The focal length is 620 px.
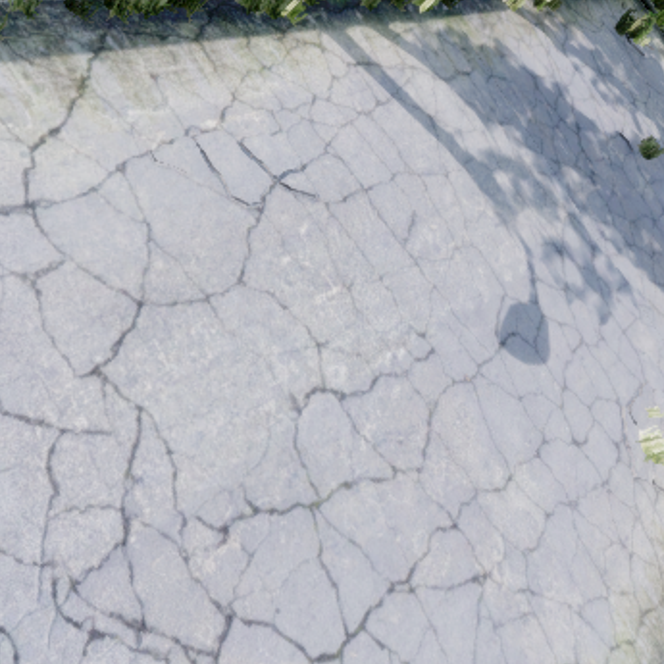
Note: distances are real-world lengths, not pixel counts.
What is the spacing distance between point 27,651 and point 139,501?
1095mm

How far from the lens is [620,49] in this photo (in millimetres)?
13682

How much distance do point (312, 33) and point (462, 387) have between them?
4589mm

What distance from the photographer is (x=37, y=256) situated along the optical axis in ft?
14.4

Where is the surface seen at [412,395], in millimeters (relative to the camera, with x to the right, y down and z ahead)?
(768, 622, 6203)

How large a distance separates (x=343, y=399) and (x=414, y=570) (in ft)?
5.19

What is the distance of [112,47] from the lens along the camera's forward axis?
5.55 m

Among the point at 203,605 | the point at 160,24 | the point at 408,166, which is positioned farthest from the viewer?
the point at 408,166

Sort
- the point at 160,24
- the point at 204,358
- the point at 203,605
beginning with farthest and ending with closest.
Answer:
the point at 160,24
the point at 204,358
the point at 203,605

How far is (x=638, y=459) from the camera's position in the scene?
8076 mm

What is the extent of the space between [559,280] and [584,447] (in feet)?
7.63

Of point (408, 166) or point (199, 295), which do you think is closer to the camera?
point (199, 295)

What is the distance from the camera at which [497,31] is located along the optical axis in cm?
1050

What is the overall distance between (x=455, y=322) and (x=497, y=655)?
10.7 feet

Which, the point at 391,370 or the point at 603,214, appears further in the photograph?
the point at 603,214

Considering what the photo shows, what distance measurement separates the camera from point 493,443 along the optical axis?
6644mm

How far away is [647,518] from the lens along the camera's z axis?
777cm

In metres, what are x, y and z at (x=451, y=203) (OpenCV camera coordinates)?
(1.45, -1.62, 7.84)

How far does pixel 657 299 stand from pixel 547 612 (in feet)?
19.3

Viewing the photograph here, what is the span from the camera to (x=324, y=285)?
6037 millimetres

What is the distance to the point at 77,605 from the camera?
377cm

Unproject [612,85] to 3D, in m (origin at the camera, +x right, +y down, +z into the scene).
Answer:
(5.43, -4.84, 12.59)

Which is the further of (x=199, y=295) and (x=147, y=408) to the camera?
(x=199, y=295)
